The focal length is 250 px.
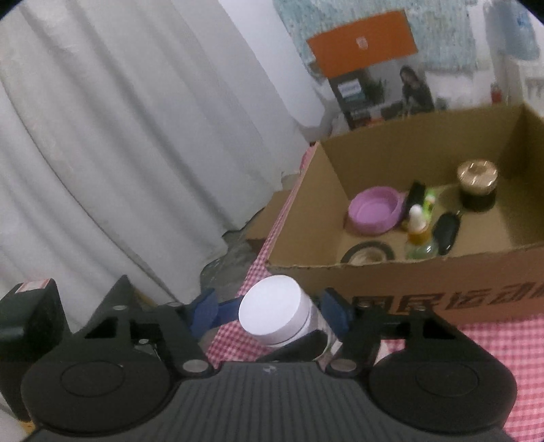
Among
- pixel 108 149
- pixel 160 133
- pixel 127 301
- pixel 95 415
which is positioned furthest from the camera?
pixel 160 133

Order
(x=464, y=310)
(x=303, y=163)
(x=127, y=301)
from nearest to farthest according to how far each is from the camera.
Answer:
(x=464, y=310), (x=303, y=163), (x=127, y=301)

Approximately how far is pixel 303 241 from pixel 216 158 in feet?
3.656

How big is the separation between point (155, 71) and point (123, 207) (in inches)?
26.21

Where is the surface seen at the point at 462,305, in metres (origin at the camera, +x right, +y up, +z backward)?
(0.146, -0.056, -0.147)

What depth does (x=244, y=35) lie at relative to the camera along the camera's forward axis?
3.391ft

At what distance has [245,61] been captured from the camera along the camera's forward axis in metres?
1.133

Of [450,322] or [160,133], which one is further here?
[160,133]

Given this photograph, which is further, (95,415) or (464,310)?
(464,310)

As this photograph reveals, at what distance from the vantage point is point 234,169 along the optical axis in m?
1.327

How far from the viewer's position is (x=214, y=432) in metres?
0.035

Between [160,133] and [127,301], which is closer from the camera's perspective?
[127,301]

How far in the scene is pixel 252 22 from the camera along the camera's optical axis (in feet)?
3.526

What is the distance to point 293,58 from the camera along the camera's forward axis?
4.516 feet

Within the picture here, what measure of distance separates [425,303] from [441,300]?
13 mm

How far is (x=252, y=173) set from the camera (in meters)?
1.399

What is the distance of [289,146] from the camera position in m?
1.464

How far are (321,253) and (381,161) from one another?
0.152 metres

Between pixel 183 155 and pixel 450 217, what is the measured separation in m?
1.124

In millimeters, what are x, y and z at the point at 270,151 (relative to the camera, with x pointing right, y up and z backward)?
(0, 504, -1530)

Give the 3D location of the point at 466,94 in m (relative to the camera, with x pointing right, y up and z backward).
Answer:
(1.248, 0.877, -1.071)

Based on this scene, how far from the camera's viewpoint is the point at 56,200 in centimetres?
67.9

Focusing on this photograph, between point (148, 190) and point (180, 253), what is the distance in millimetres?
334
